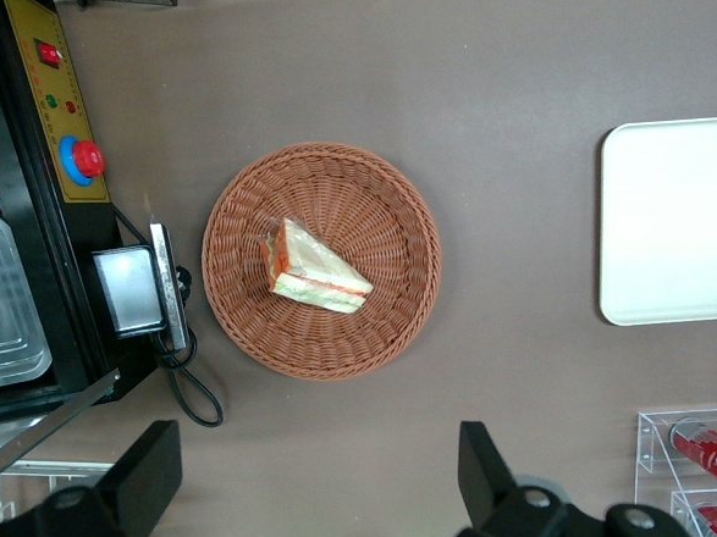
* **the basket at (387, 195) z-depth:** 0.591m
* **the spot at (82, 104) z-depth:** 0.584m
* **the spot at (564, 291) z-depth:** 0.639m
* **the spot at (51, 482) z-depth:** 0.670m
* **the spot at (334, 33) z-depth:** 0.591m
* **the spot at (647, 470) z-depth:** 0.676m
